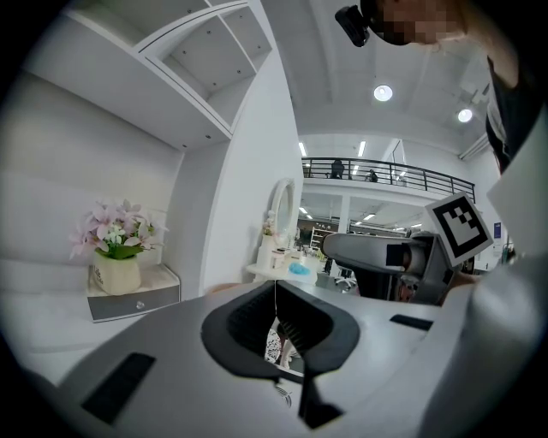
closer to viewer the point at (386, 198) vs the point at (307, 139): point at (386, 198)
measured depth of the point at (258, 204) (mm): 928
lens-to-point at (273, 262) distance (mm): 897
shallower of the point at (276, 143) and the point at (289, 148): point at (276, 143)
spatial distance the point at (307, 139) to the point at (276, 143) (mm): 4363
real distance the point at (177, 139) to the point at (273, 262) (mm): 860
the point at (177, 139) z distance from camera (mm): 310
